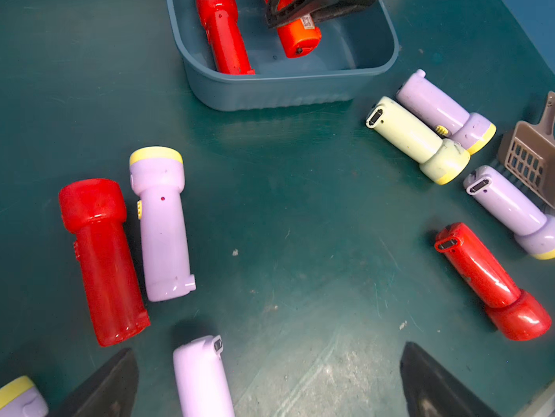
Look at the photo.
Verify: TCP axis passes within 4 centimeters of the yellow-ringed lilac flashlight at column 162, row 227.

no

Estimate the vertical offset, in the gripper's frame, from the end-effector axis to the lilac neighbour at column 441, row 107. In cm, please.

2.6 centimeters up

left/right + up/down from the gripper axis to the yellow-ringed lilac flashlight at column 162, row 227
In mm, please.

84 millimeters left / 31 millimeters down

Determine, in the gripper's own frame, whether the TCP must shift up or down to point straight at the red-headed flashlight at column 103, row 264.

down

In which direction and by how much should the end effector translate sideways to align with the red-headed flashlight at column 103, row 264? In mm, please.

122 millimeters left

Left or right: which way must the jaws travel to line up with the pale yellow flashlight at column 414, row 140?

right

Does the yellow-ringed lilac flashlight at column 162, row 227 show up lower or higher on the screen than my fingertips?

higher

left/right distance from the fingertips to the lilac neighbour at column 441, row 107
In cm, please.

21.5 centimeters right

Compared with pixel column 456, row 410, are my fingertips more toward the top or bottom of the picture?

top

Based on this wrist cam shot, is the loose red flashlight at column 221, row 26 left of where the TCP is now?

yes

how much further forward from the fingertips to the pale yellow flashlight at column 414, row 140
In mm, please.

about 236 millimeters

